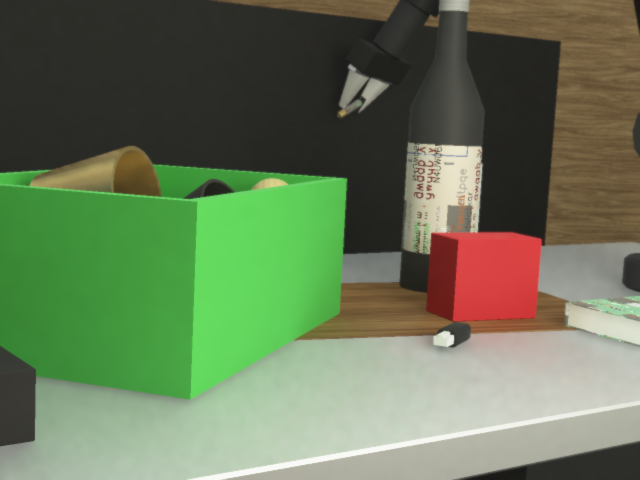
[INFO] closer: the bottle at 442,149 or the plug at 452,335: plug
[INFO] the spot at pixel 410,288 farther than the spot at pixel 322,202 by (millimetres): 209
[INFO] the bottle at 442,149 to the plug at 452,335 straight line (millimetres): 271
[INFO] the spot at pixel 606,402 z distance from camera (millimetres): 642
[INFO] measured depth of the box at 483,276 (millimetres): 873
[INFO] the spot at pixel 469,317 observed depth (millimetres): 873
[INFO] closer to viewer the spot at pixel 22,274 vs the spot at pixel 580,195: spot at pixel 22,274
